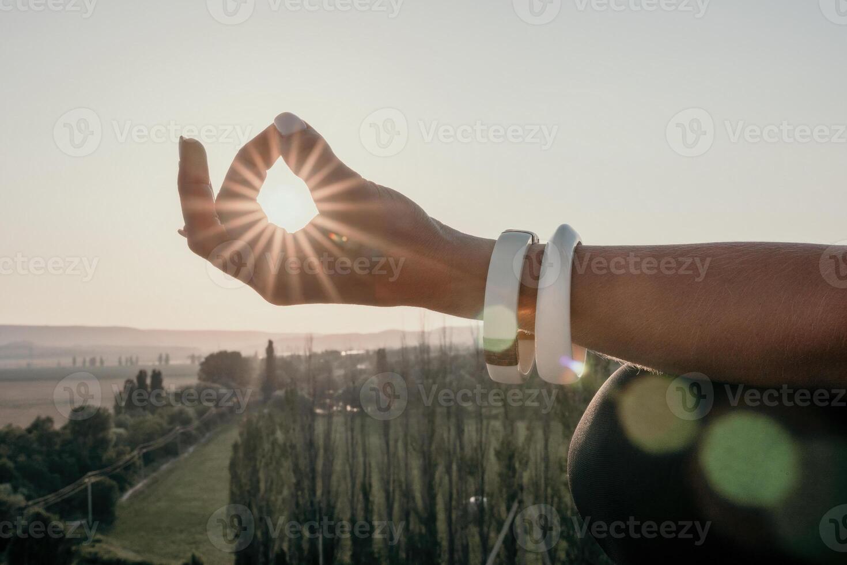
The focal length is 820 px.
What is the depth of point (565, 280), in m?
0.409
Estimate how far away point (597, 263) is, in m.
0.420
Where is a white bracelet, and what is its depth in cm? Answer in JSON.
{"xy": [557, 312], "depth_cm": 40.7}
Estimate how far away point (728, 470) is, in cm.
38.0
